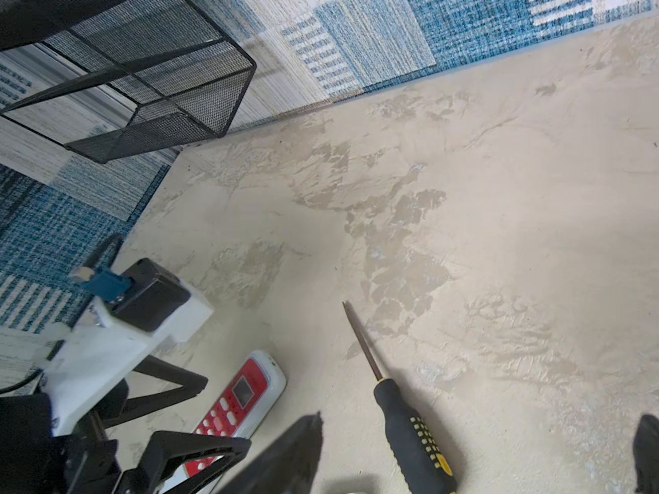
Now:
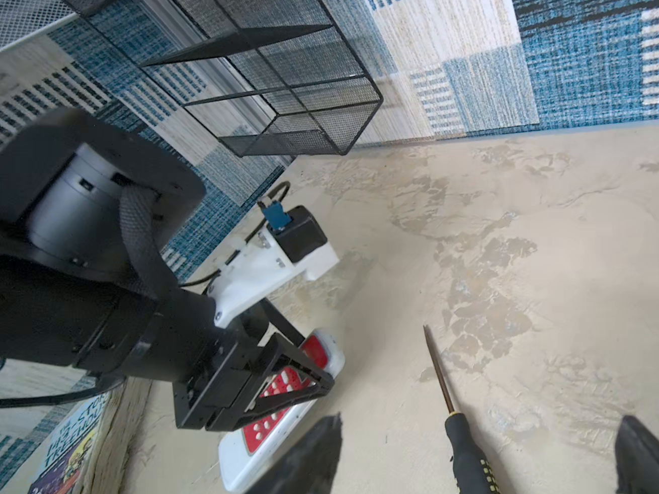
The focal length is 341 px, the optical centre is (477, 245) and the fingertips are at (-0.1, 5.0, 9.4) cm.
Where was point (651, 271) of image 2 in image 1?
[554, 195]
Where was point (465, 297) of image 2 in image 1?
[381, 263]
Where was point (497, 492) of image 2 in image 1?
[430, 443]
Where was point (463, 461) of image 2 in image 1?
[393, 423]
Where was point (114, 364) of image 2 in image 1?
out of view
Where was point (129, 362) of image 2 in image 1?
out of view
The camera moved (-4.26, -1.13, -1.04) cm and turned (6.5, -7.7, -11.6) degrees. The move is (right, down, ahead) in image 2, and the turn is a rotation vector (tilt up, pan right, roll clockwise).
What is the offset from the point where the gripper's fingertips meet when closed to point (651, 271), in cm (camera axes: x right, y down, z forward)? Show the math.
In image 1: (554, 195)
Lens distortion: small
With the camera's turn undone = (554, 195) rotated by (-6.5, 7.7, 11.6) degrees = (608, 254)
Disparity in x = 608 - 651 = -43 px
Pixels from centre = 608 - 477 = 131 px
Depth = (focal length * move right - pixels from centre * move ahead) / disparity = (341 * (-4.26) - 131 * (-1.04)) / (-43) = (-1452.66 - (-136.24)) / (-43) = -1316.42 / (-43) = 30.6 cm
Right of the camera = (x - centre x) * depth / focal length = (651 - 477) * 30.6 / 341 = 15.6 cm
Down from the camera = (y - centre y) * depth / focal length = (271 - 245) * 30.6 / 341 = 2.3 cm
Offset = (right, down, depth) - fingertips = (15.6, 2.3, 30.6) - (-0.1, 5.0, 9.4) = (15.7, -2.7, 21.2) cm
Between the fingers? no
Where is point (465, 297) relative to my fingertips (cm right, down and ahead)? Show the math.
In image 1: (381, 263)
Lens distortion: small
With the camera's turn undone = (381, 263) rotated by (-6.5, 7.7, 11.6) degrees = (423, 286)
Disparity in x = 423 - 465 = -42 px
Pixels from centre = 423 - 477 = -54 px
Depth = (focal length * move right - pixels from centre * move ahead) / disparity = (341 * (-4.26) - (-54) * (-1.04)) / (-42) = (-1452.66 - 56.16) / (-42) = -1508.82 / (-42) = 35.9 cm
Right of the camera ~ -1.3 cm
Down from the camera ~ 5.2 cm
Offset = (right, down, depth) - fingertips = (-1.3, 5.2, 35.9) - (-0.1, 5.0, 9.4) = (-1.2, 0.2, 26.5) cm
Between the fingers? no
